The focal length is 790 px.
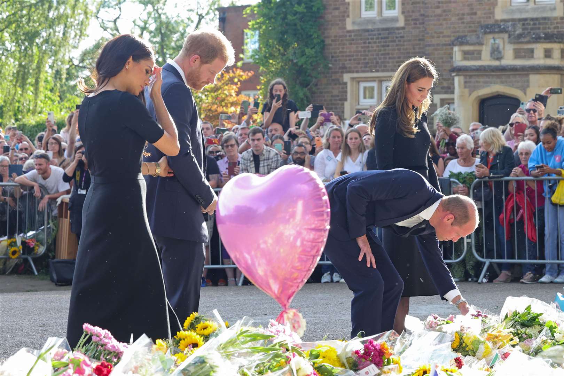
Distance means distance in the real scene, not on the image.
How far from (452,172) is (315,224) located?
7.05 meters

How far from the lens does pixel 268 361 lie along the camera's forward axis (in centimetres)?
304

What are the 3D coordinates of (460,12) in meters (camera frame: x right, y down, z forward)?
(5.13, -5.05, 22.84)

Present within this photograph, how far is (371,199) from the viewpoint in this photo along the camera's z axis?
4.55 metres

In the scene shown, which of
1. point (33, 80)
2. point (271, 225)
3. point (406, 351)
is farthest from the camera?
point (33, 80)

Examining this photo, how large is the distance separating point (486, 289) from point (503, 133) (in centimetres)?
432

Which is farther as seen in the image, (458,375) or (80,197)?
(80,197)

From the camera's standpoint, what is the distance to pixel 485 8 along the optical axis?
22.5m

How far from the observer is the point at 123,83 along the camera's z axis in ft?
12.9

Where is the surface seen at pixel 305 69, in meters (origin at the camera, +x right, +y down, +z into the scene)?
(0.70, -3.57, 23.98)

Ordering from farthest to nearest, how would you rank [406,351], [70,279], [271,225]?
1. [70,279]
2. [406,351]
3. [271,225]

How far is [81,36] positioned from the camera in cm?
3005

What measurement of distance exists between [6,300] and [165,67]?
17.0ft

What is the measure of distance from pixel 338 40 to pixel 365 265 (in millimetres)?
20238

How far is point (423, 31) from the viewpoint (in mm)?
23438

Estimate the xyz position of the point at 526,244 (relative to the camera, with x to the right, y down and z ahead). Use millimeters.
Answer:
(2973, 693, 9656)

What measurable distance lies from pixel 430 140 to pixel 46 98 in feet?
107

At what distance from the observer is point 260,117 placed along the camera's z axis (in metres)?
20.8

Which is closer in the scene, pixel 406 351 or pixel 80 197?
pixel 406 351

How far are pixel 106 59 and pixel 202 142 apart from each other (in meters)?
0.95

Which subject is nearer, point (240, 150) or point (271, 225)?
point (271, 225)

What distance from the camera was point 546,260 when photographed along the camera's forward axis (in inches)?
372

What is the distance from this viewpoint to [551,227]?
9539 mm
